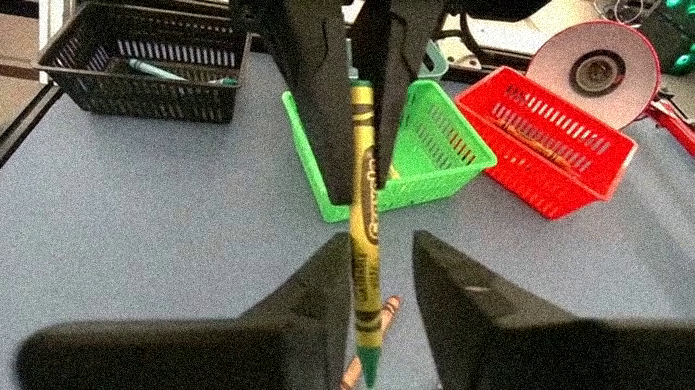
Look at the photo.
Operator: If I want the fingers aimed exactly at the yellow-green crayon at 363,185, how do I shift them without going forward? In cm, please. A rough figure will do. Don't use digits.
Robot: Left: one centimetre, up: two centimetres.
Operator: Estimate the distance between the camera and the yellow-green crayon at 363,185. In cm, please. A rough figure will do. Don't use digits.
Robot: Ten centimetres.
